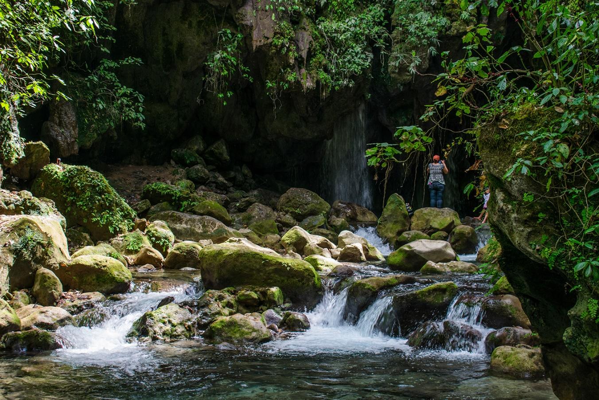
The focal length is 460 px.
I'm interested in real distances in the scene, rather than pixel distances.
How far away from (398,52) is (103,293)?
11.4 m

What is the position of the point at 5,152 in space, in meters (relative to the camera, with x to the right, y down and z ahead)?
(-5.97, -0.97, 9.28)

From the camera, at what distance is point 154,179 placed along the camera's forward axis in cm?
1491

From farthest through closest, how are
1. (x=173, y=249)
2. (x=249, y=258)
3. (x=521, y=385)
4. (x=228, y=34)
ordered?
1. (x=228, y=34)
2. (x=173, y=249)
3. (x=249, y=258)
4. (x=521, y=385)

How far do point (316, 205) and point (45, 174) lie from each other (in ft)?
24.9

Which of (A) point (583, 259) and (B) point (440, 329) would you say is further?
(B) point (440, 329)

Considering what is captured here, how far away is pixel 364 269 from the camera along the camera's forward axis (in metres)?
9.27

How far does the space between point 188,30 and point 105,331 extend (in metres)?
11.1

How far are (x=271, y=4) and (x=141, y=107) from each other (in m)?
4.91

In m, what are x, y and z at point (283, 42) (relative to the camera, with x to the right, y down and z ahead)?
(-0.49, -4.76, 13.84)

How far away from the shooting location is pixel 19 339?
5.28m

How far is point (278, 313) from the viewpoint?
6.75 m

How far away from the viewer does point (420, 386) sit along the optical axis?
13.3 feet

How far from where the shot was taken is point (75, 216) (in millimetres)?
10164

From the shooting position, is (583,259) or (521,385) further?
(521,385)

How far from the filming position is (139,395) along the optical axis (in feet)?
12.5

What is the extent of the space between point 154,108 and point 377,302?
470 inches

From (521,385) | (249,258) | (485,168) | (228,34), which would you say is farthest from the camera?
(228,34)

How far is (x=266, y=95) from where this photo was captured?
16281 millimetres

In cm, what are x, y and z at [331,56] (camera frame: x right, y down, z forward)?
(102, -457, 1455)

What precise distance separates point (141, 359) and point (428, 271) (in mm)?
5724

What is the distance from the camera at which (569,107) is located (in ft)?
7.89
